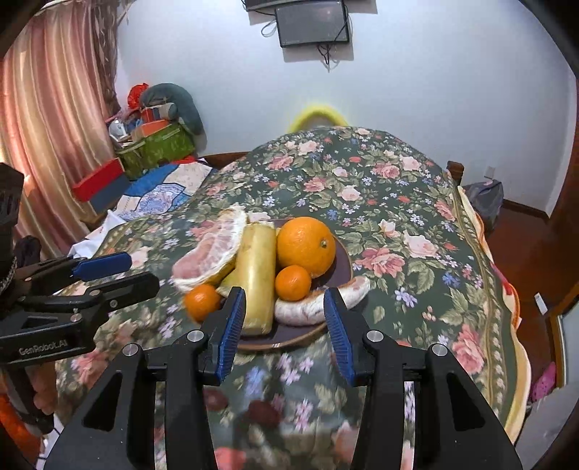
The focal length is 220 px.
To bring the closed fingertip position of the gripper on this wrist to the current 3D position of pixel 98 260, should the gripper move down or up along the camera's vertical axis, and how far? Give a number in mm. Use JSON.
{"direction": "up", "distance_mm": 19}

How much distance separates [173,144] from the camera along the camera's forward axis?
4.520 ft

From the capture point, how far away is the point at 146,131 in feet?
3.857

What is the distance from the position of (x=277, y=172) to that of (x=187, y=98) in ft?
4.461

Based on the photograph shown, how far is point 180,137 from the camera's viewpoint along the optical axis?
1.425m

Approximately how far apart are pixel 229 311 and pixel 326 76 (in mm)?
1399

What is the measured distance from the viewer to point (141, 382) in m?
0.051

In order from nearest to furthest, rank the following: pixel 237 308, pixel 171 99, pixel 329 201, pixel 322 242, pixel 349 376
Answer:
pixel 349 376, pixel 237 308, pixel 322 242, pixel 329 201, pixel 171 99

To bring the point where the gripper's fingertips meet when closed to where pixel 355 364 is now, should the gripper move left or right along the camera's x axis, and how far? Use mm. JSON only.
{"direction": "right", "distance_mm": 24}

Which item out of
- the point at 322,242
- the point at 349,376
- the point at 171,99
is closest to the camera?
the point at 349,376

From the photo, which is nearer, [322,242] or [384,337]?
[384,337]

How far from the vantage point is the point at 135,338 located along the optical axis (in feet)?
0.660

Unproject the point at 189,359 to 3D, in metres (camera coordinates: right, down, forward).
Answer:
(-0.030, 0.039, 0.061)

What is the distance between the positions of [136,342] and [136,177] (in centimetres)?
169.3

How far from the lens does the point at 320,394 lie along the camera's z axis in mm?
150

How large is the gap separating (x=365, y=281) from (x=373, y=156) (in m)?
0.389

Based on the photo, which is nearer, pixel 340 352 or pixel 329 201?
pixel 340 352

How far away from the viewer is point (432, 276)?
0.221 metres

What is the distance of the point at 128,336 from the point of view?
20.2 centimetres

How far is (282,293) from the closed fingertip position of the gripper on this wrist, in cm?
6.8

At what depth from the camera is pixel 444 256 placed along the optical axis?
247 mm

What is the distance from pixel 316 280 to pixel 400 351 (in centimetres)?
17.4

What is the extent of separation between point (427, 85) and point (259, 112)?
109.0 centimetres

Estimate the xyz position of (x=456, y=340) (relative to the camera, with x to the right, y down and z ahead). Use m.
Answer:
(0.184, 0.106, 0.166)

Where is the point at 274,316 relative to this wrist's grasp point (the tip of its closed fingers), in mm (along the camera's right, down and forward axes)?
(-9, 34, 68)

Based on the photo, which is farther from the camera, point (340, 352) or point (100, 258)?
point (100, 258)

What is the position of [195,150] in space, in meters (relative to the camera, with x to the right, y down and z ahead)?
(-0.719, -0.740, 1.651)
